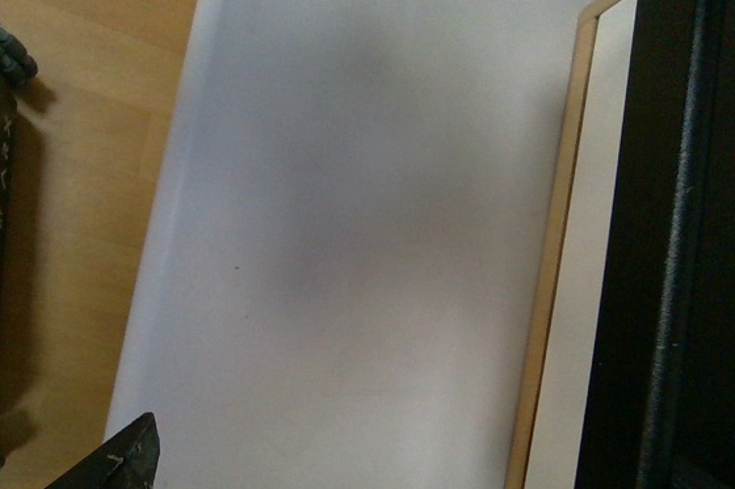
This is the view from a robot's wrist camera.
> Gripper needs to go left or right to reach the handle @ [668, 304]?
Confirmed: right.
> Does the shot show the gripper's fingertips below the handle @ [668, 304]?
Yes.
